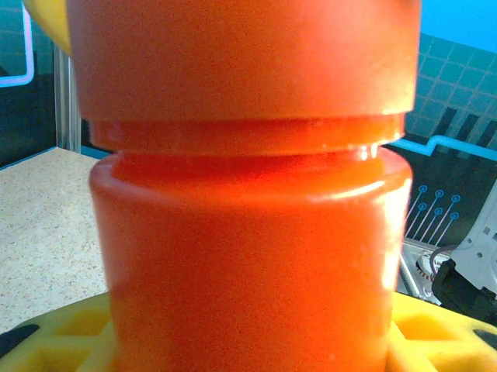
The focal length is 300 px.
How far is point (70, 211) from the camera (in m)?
0.50
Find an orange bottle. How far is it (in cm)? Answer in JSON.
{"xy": [251, 199], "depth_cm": 4.5}
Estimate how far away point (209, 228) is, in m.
0.04
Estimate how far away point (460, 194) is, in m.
0.64
